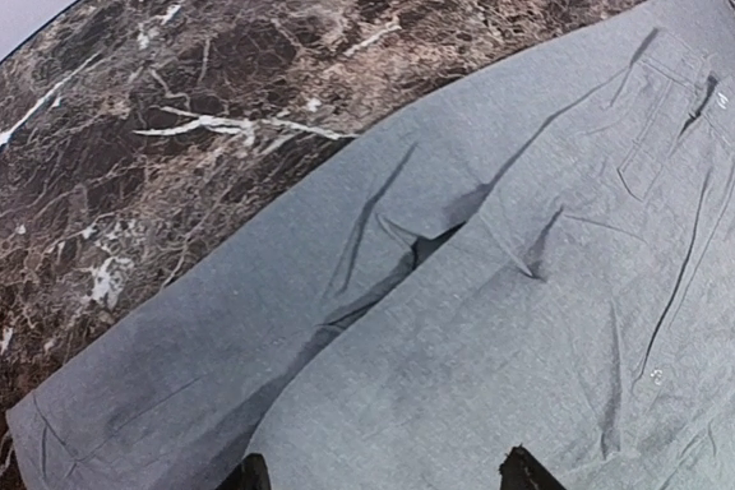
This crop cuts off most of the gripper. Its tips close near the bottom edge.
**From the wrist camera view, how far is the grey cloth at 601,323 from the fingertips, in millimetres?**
169 mm.

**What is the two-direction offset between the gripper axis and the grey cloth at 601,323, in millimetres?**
Right 118 mm / down 39 mm.

